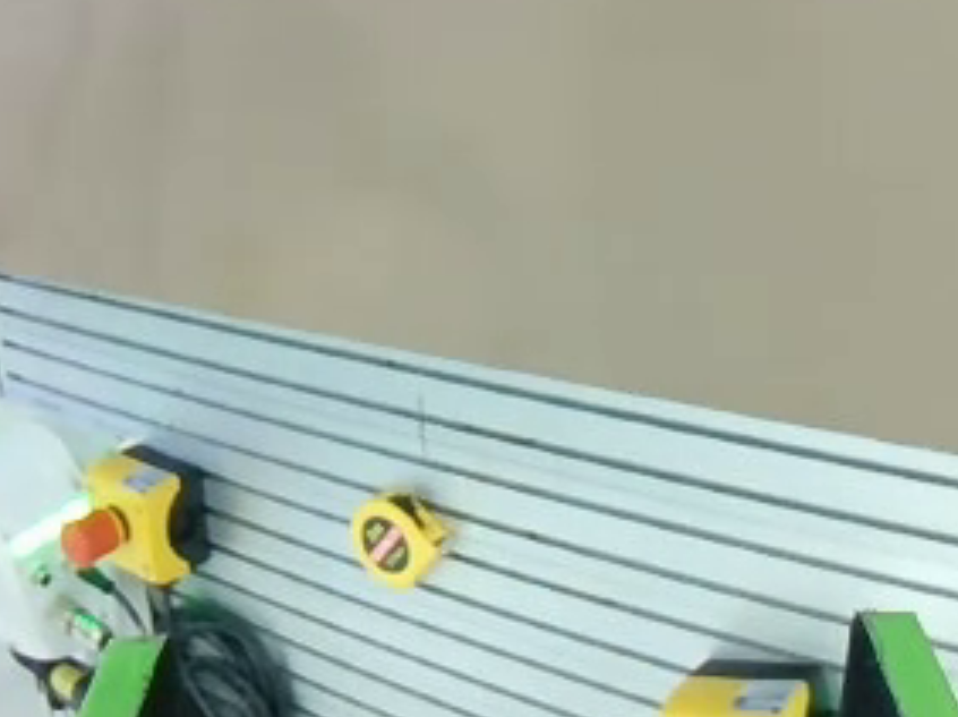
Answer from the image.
Q1. how wide would u say the yellow tape measure at 402,538 is
I need it in centimetres.
A1. Around 5.8 centimeters, I'd say.

Q2. How far does the yellow tape measure at 402,538 lie from the point of view of this shot in centimetres?
A2. Roughly 76.0 centimeters from the viewpoint.

